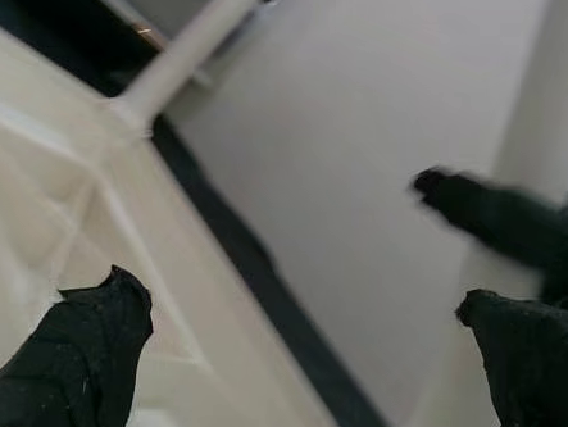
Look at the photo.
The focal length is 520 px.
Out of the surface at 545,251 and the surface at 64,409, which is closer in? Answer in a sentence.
The surface at 64,409 is closest.
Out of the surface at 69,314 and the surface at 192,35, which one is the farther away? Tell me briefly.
The surface at 192,35, I'd say.
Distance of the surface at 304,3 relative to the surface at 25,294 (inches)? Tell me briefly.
Approximately 28.9 inches.
